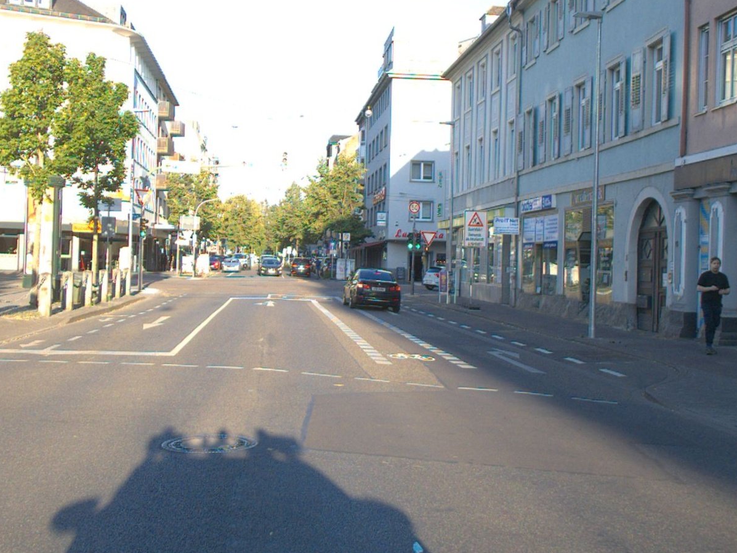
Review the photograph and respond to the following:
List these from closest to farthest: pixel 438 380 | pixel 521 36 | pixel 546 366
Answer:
1. pixel 438 380
2. pixel 546 366
3. pixel 521 36

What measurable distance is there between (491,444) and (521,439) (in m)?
0.39

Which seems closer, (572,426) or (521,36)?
(572,426)

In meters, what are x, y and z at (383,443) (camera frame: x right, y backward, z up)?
(0.12, -8.20, -1.30)

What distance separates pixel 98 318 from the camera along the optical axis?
2616 centimetres

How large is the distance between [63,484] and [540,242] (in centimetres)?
3065

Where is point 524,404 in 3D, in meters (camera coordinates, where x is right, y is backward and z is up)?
(1.71, -11.13, -1.35)

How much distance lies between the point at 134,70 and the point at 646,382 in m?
60.3

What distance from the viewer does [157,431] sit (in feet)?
28.0

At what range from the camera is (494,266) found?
42205mm

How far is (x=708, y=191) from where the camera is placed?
72.6ft

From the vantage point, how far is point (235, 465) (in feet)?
23.5

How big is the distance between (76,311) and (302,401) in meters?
18.3

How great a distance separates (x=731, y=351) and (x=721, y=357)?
1.60m

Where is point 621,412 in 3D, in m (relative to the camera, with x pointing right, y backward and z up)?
(2.80, -11.30, -1.44)

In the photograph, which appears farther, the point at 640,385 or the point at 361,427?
the point at 640,385

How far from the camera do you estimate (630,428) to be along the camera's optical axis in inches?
392

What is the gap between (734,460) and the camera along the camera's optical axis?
337 inches

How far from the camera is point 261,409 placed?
32.2ft

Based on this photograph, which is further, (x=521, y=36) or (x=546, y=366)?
(x=521, y=36)

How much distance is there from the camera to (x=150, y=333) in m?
20.1

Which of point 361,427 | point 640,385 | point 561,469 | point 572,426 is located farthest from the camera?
point 640,385

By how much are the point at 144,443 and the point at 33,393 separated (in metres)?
3.68
